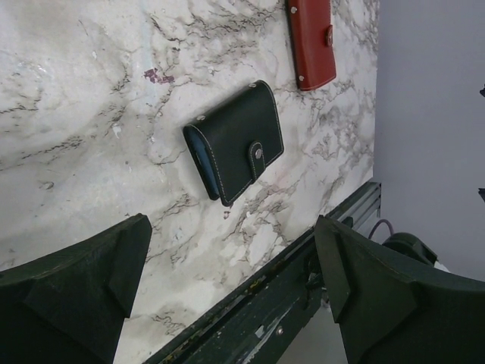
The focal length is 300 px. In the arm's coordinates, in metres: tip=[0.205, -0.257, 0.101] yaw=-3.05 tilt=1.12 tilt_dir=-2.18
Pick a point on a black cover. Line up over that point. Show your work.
Black cover: pixel (235, 140)
Spot straight below the gripper: (129, 204)
Gap right in the image ≈ 0.085 m
Gap up in the image ≈ 0.044 m
Image right, in the arm's axes = (cos(yaw), sin(yaw)) = (cos(-3.05), sin(-3.05)) = (-0.996, -0.091)
Image up, in the arm's axes = (-sin(yaw), cos(yaw)) = (0.091, -0.996)
Move = gap right · image right + gap up · image up = 0.085 · (-0.996, -0.091) + 0.044 · (0.091, -0.996) = (-0.081, -0.052) m
Goal = tip + move = (0.205, -0.257) + (-0.081, -0.052) = (0.124, -0.309) m
Distance to move = √((-0.081)² + (-0.052)²) = 0.096 m
Lined up before moving (within 0.02 m)? 0.096 ≥ 0.02, so no
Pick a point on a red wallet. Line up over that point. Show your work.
Red wallet: pixel (311, 20)
Spot straight below the gripper: (129, 204)
Gap right in the image ≈ 0.216 m
Gap up in the image ≈ 0.184 m
Image right, in the arm's axes = (cos(yaw), sin(yaw)) = (cos(-3.05), sin(-3.05)) = (-0.996, -0.091)
Image up, in the arm's axes = (-sin(yaw), cos(yaw)) = (0.091, -0.996)
Move = gap right · image right + gap up · image up = 0.216 · (-0.996, -0.091) + 0.184 · (0.091, -0.996) = (-0.198, -0.203) m
Goal = tip + move = (0.205, -0.257) + (-0.198, -0.203) = (0.007, -0.460) m
Distance to move = √((-0.198)² + (-0.203)²) = 0.284 m
Lined up before moving (within 0.02 m)? 0.284 ≥ 0.02, so no
